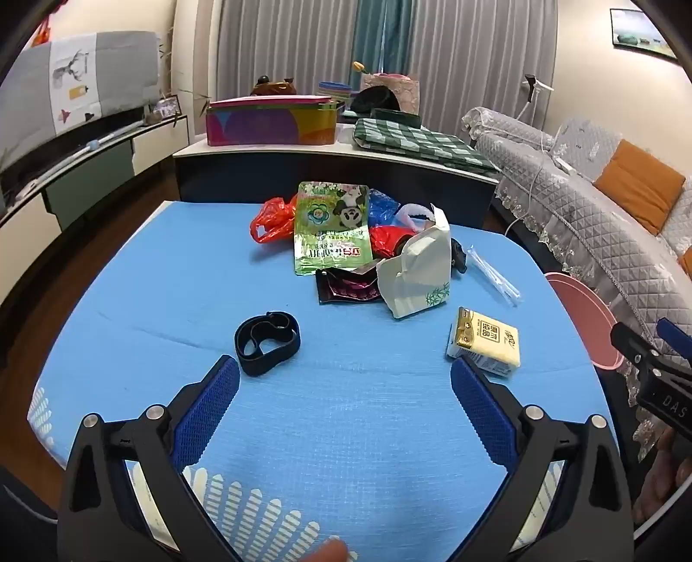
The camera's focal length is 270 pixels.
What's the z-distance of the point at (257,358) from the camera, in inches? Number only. 7.6
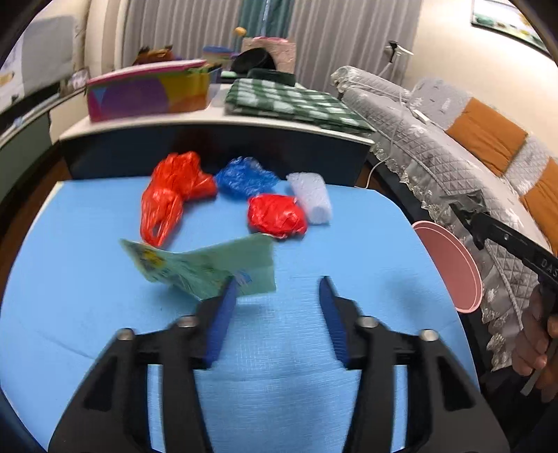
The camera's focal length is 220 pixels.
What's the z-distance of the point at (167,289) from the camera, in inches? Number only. 7.8
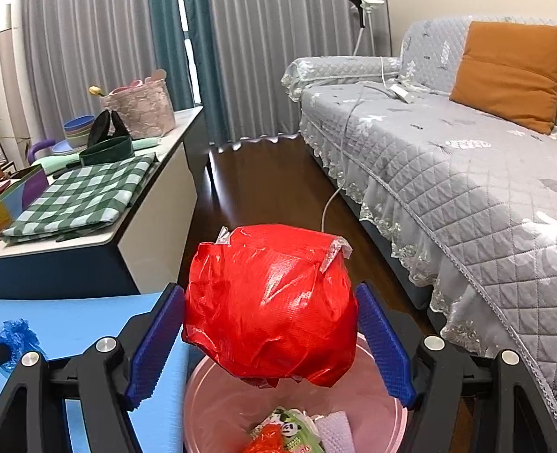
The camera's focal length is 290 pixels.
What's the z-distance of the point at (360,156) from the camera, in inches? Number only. 31.2
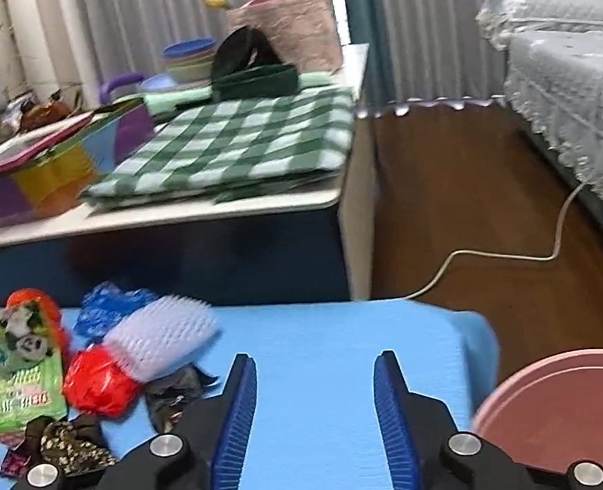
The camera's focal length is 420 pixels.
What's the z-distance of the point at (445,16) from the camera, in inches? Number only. 68.8
